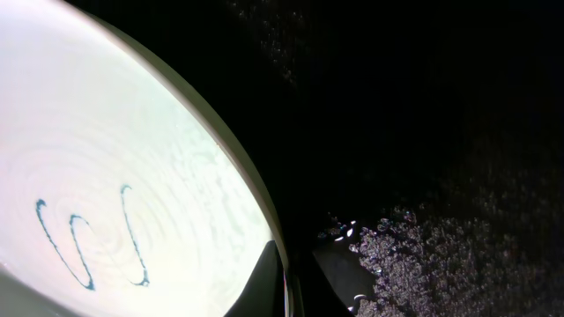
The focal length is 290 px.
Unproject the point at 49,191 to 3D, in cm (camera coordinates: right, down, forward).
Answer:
(-10.1, 1.5, 12.4)

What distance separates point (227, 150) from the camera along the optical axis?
9.2cm

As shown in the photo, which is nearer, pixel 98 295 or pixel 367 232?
pixel 367 232

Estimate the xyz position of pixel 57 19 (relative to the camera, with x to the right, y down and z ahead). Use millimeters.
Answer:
(-70, -43, 89)

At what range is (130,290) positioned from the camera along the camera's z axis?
0.137 m

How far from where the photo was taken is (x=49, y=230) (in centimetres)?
13.6

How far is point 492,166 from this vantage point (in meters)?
0.075

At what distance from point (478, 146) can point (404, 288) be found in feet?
0.180

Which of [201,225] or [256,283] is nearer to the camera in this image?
[256,283]

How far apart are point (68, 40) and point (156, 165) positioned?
0.048 meters

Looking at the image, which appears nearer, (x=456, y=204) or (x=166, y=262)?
(x=456, y=204)

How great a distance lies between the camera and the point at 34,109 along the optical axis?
10.7 cm

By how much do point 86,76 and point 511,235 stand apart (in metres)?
0.141

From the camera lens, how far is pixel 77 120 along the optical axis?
104 millimetres

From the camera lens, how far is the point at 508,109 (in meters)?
0.069

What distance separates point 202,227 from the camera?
0.109 m

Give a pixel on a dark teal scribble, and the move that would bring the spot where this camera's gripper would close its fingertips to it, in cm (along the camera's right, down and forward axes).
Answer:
(89, 285), offset (-9.8, 3.1, 5.1)

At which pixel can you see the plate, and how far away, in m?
(105, 151), 0.106 m

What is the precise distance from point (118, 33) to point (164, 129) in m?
0.032
